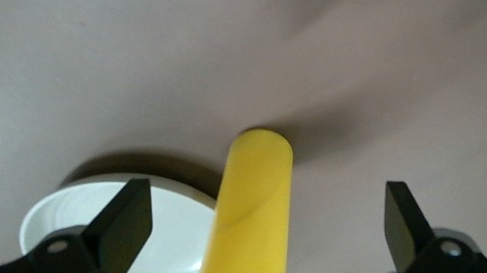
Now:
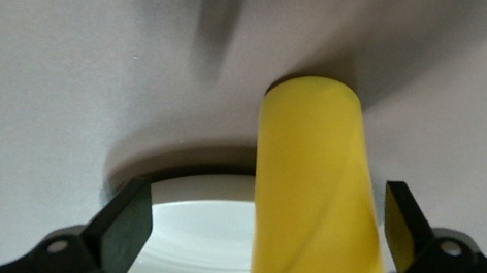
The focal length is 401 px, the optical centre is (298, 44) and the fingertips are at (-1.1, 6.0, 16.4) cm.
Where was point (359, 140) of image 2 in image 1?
[287, 185]
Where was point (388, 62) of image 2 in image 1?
[317, 138]
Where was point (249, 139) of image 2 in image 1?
[211, 162]
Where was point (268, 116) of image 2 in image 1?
[238, 151]
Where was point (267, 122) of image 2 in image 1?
[236, 155]
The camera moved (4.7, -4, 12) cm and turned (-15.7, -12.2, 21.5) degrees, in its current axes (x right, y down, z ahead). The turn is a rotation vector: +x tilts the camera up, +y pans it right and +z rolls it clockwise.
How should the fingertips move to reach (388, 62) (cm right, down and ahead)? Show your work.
In image 1: (317, 138)
Lens distortion: small
Corrected for the turn = (317, 138) rotated by (15.7, 12.2, -21.5) degrees = (415, 0)
Disparity in y = 0 − 62 = -62 px
Pixels from centre = 0 − 44 = -44 px
Depth = (focal length × move down − pixels from centre × move ahead) ÷ disparity = (401 × (-4) − (-44) × 12) ÷ (-62) = (-1604 − (-528)) ÷ (-62) = -1076 ÷ (-62) = 17.4 cm
Right of the camera = (x − centre x) × depth ÷ focal length = (388 − 298) × 17.4 ÷ 401 = 3.9 cm
Down from the camera = (y − centre y) × depth ÷ focal length = (62 − 44) × 17.4 ÷ 401 = 0.8 cm
Offset = (right, down, depth) − fingertips = (3.9, 0.8, 17.4) − (-1.1, 6.0, 16.4) = (5.0, -5.2, 1.0) cm
Between the fingers? no
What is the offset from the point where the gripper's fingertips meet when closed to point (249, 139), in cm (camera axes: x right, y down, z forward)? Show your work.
In image 1: (211, 162)
Lens distortion: small
Corrected for the turn = (211, 162) rotated by (15.7, 12.2, -21.5) degrees = (325, 57)
Disparity in y = 57 − 139 = -82 px
Pixels from centre = 57 − 44 = 13 px
Depth = (focal length × move down − pixels from centre × move ahead) ÷ disparity = (401 × (-4) − 13 × 12) ÷ (-82) = (-1604 − 156) ÷ (-82) = -1760 ÷ (-82) = 21.5 cm
Right of the camera = (x − centre x) × depth ÷ focal length = (249 − 298) × 21.5 ÷ 401 = -2.6 cm
Down from the camera = (y − centre y) × depth ÷ focal length = (139 − 44) × 21.5 ÷ 401 = 5.1 cm
Offset = (right, down, depth) − fingertips = (-2.6, 5.1, 21.5) − (-1.1, 6.0, 16.4) = (-1.5, -0.9, 5.1) cm
Between the fingers? no
